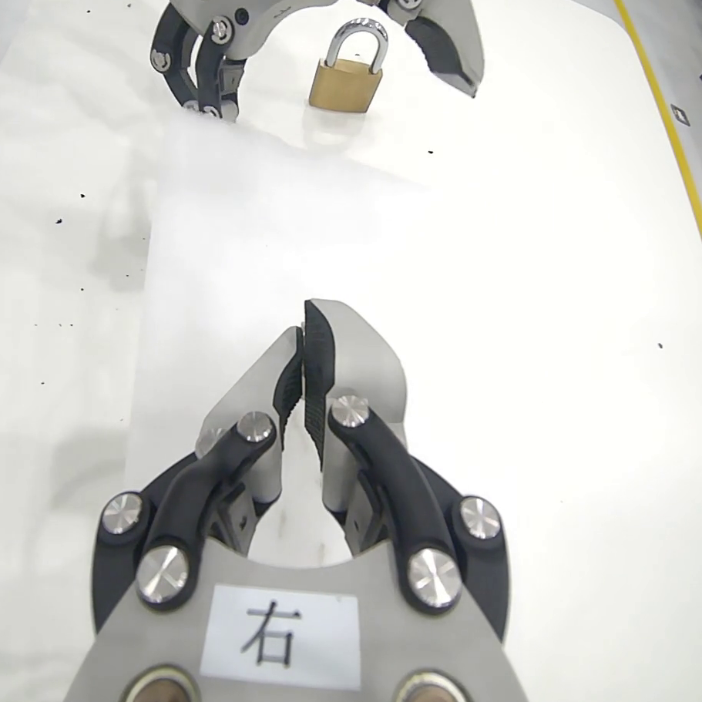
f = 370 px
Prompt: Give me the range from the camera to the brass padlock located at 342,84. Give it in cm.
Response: 25.0 centimetres

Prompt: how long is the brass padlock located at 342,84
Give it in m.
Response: 0.060 metres

